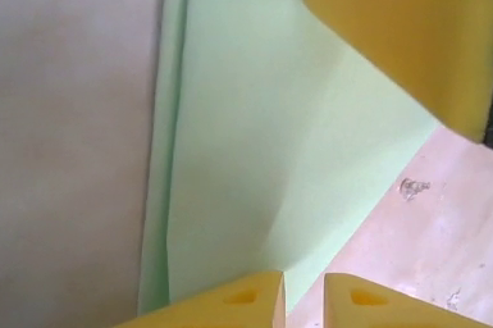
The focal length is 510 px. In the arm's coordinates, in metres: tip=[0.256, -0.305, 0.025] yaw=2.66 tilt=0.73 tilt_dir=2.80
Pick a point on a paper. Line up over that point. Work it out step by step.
Paper: pixel (260, 122)
Where the gripper would land: (270, 268)
Gap right in the image ≈ -0.002 m
Gap up in the image ≈ 0.032 m
Image right, in the arm's axes = (cos(yaw), sin(yaw)) = (cos(2.66), sin(2.66)) = (-0.886, 0.463)
Image up, in the arm's axes = (-sin(yaw), cos(yaw)) = (-0.463, -0.886)
Move = gap right × image right + gap up × image up = -0.002 × (-0.886, 0.463) + 0.032 × (-0.463, -0.886) = (-0.013, -0.029) m
Goal = tip + move = (0.256, -0.305) + (-0.013, -0.029) = (0.243, -0.334) m
Distance to move = √((-0.013)² + (-0.029)²) = 0.032 m
Already lined up (within 0.02 m)? 0.032 ≥ 0.02, so no
